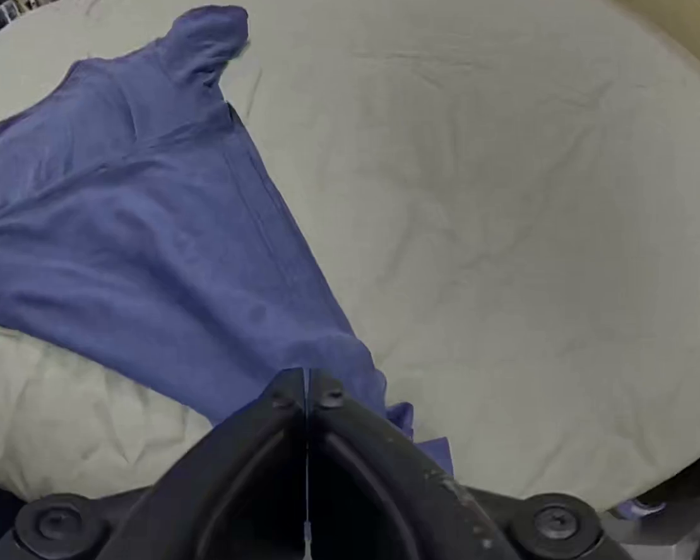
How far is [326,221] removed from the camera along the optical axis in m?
0.237

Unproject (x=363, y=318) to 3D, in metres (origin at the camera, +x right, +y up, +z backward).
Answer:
(0.008, -0.022, -0.207)

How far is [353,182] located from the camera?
0.254 metres

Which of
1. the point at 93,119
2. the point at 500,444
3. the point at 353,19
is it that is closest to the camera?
the point at 500,444

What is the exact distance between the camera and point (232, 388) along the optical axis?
0.168 m

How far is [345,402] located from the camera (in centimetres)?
9.3

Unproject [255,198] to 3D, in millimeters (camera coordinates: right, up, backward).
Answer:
(-66, 57, -242)

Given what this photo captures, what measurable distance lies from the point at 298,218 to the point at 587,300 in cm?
20.9

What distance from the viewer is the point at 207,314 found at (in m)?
0.181

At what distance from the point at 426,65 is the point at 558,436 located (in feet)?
1.182

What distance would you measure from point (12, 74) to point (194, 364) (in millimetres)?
692

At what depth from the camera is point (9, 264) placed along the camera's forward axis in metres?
0.181

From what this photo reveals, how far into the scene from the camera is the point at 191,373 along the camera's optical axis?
17.1 cm

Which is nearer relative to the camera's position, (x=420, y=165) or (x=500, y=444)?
(x=500, y=444)

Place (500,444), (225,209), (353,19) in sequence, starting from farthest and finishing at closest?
(353,19)
(225,209)
(500,444)

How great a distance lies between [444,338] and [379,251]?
6.8 centimetres

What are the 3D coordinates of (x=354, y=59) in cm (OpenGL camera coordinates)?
(0.9, 23.7, -33.7)

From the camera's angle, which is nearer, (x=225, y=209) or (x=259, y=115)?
(x=225, y=209)

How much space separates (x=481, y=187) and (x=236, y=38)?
332 millimetres

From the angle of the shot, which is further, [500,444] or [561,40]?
[561,40]

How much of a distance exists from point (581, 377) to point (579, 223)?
0.120 metres

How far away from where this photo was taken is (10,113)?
30.8 centimetres

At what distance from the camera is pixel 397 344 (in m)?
0.201
